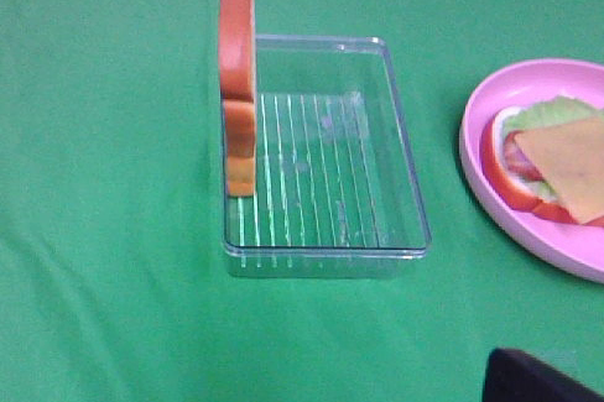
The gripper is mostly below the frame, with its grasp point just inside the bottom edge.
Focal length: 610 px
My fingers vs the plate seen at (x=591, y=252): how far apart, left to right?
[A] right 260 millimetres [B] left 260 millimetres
A
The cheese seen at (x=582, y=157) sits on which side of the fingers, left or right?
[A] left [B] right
B
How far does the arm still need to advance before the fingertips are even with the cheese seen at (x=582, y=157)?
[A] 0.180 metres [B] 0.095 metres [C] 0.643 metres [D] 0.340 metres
D
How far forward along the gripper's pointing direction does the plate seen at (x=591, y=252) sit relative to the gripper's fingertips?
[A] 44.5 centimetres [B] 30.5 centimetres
B
